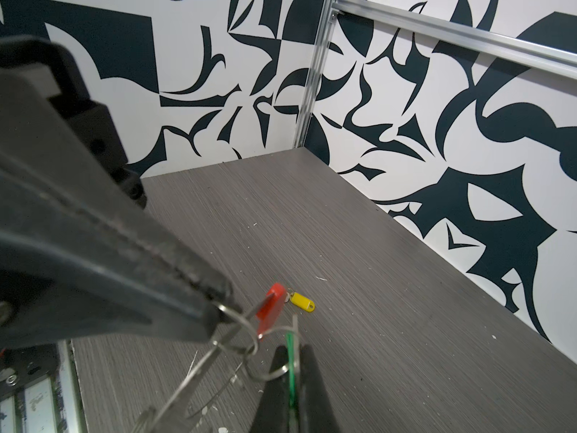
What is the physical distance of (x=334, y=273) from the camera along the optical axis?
500 millimetres

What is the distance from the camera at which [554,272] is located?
0.484 metres

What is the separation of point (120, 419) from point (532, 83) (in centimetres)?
80.5

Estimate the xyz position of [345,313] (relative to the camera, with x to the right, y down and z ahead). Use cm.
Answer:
(10.4, 16.6, 43.8)

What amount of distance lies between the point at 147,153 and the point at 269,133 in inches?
15.06

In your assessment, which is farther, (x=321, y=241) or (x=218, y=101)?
(x=218, y=101)

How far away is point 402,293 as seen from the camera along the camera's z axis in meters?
0.499

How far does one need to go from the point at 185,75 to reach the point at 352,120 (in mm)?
477

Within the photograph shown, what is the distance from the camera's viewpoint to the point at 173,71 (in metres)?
0.568

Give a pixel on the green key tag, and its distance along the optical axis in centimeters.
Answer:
(291,363), 8.0 centimeters

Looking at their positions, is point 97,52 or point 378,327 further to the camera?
point 97,52

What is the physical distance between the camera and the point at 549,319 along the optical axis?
20.00 inches

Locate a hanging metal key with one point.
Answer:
[191, 374]

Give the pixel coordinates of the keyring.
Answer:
[238, 329]

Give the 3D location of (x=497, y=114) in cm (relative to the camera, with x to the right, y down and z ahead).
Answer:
(43.2, -19.6, 49.2)

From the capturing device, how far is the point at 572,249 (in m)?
0.458

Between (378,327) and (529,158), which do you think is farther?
(529,158)

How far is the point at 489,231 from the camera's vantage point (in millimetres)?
552

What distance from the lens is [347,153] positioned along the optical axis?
0.801 metres

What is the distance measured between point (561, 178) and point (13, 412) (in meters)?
0.875
